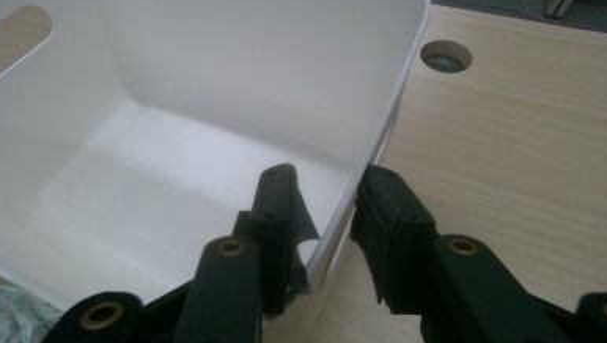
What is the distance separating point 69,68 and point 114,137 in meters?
0.06

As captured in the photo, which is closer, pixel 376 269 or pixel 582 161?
pixel 376 269

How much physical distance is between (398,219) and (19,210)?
0.29 m

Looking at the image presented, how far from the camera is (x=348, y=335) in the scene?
8.24 inches

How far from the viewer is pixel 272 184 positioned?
9.0 centimetres

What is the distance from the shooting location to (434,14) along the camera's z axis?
14.57 inches

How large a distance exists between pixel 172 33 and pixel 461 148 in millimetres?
247

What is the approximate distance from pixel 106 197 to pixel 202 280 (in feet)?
0.80

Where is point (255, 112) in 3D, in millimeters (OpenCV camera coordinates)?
(-39, -48, 277)

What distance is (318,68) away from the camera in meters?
0.23

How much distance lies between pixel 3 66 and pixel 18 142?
7.70 inches

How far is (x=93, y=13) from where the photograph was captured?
25.6 centimetres

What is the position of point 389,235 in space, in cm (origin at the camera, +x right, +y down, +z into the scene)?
(1.9, 1.4, 7.5)

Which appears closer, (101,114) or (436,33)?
(101,114)

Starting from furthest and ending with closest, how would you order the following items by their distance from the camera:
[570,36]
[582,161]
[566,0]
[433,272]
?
[566,0] > [570,36] > [582,161] > [433,272]

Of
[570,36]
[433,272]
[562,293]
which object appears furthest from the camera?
[570,36]

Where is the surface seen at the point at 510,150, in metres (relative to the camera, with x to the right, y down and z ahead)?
(0.165, -0.017, 0.276)

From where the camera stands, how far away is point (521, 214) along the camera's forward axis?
0.809 feet

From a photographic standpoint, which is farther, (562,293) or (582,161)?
(582,161)

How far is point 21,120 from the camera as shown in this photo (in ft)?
0.78

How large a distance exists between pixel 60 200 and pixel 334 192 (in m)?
0.21

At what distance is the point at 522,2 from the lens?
1301 millimetres

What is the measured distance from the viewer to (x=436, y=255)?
7.0 centimetres
